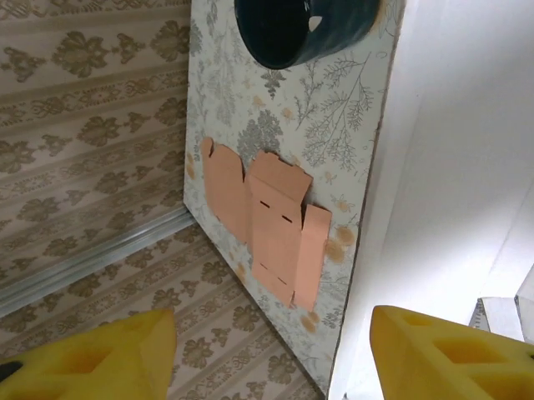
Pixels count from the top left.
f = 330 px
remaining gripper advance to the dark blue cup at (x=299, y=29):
26 cm
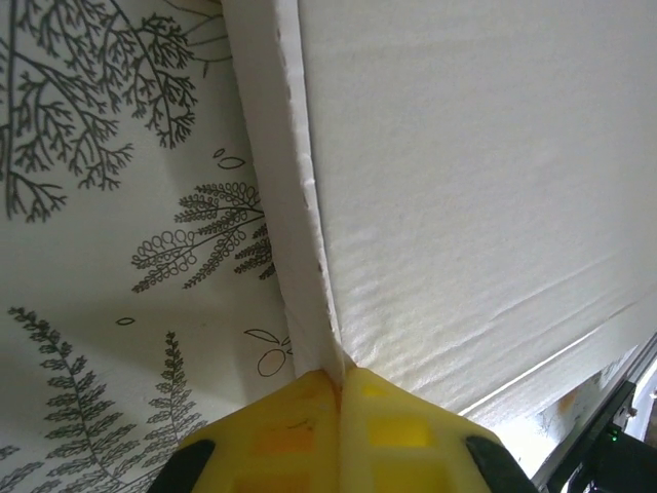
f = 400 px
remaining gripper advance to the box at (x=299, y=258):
2 cm
